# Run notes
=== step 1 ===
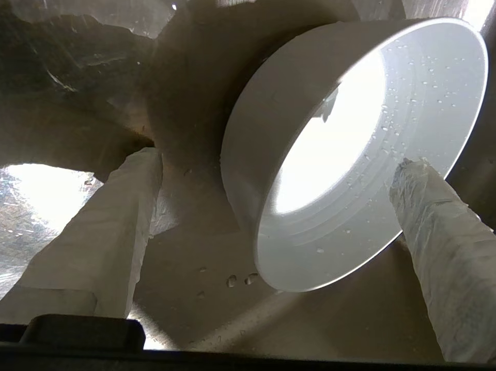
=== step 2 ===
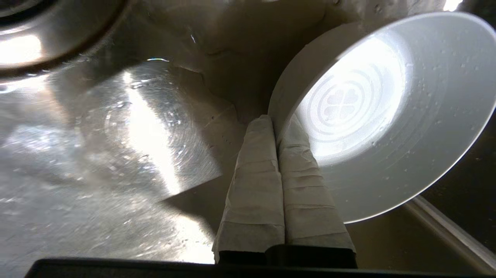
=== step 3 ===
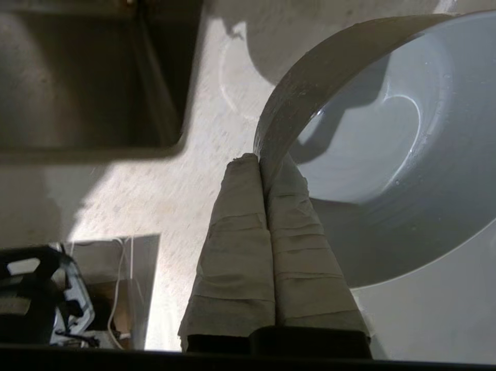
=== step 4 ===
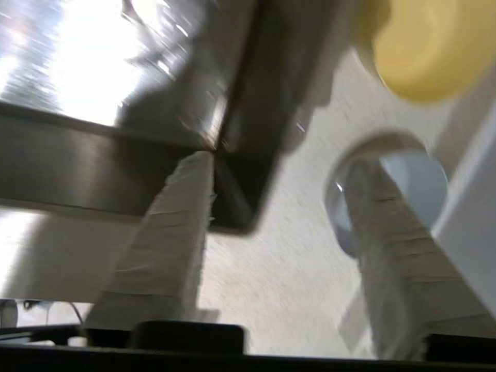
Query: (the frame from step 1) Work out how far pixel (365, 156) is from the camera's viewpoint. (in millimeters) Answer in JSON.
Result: {"estimate_mm": 184}
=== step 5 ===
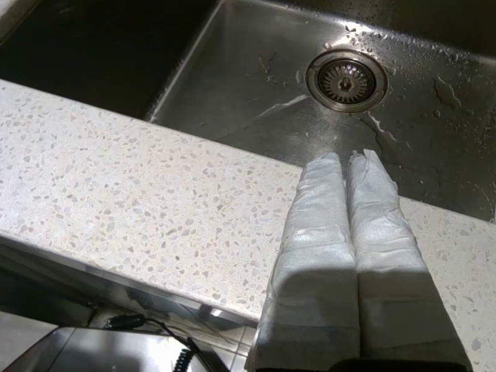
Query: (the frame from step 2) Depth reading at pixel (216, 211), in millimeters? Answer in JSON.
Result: {"estimate_mm": 195}
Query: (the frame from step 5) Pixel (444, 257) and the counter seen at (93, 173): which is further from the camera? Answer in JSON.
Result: {"estimate": "counter seen at (93, 173)"}
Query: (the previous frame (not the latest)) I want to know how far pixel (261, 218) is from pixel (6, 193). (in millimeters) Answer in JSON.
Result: {"estimate_mm": 238}
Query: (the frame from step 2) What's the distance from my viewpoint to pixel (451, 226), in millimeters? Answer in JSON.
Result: {"estimate_mm": 229}
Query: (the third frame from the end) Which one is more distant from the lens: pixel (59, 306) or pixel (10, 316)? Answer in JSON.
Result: {"estimate": "pixel (59, 306)"}
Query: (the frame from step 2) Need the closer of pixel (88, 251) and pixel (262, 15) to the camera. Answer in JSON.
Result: {"estimate": "pixel (262, 15)"}
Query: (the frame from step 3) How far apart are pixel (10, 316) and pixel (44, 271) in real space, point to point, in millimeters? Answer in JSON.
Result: {"estimate_mm": 64}
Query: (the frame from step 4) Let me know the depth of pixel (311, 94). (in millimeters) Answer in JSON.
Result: {"estimate_mm": 316}
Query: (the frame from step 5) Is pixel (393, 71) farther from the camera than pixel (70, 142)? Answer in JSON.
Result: {"estimate": true}
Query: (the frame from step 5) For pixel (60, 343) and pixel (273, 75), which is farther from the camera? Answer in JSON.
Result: {"estimate": "pixel (60, 343)"}
